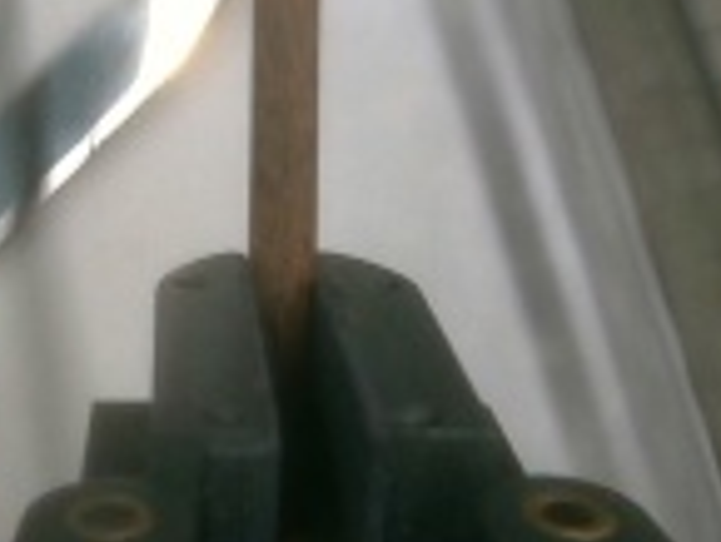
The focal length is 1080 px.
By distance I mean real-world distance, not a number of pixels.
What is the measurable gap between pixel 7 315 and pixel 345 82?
0.235 feet

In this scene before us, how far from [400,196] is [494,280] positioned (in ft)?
0.070

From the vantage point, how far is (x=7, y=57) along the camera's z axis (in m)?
0.177

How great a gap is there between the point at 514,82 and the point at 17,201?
9.1 cm

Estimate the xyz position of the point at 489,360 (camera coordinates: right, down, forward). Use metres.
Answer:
(0.021, 0.015, 0.186)

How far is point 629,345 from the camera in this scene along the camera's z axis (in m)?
0.193

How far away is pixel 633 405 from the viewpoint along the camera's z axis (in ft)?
0.623

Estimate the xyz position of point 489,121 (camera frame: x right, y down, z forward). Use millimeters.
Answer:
(22, -26, 198)

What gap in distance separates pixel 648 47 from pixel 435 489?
13.1 cm

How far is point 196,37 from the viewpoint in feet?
0.616

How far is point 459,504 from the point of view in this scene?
0.071m

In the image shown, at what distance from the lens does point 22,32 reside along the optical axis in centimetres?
18.0

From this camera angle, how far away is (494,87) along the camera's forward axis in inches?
7.87

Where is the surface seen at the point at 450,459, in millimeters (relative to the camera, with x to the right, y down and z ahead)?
(5, 12, 71)

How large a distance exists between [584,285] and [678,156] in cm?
2.7

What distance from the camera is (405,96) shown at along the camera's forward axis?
19.5 centimetres

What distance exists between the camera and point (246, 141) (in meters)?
0.185
